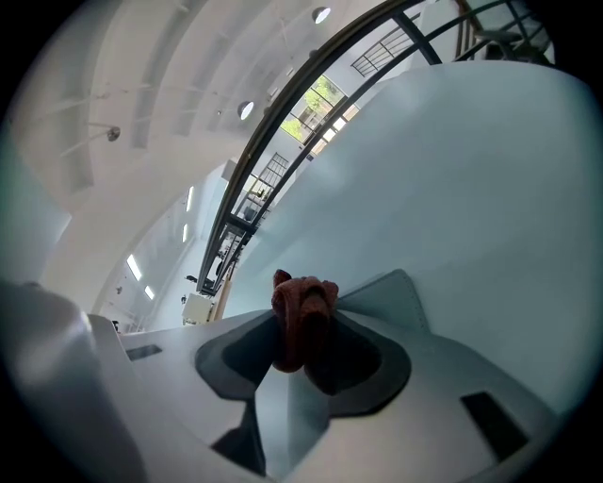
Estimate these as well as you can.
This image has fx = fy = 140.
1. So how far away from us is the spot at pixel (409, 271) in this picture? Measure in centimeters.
~9.4 centimeters
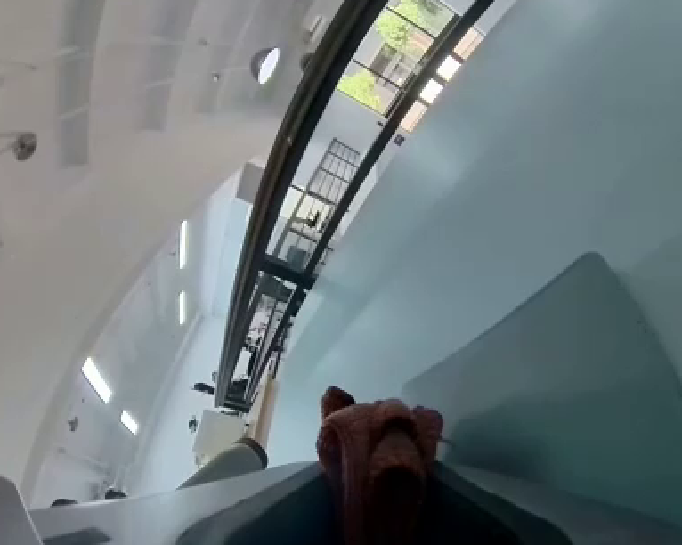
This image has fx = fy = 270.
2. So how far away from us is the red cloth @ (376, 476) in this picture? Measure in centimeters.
~6.6 centimeters
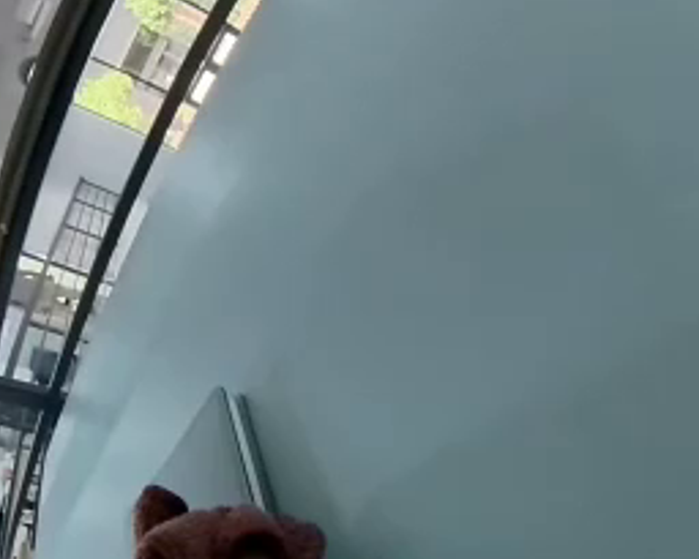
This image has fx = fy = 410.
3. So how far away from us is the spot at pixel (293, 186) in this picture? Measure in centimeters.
~25.9 centimeters
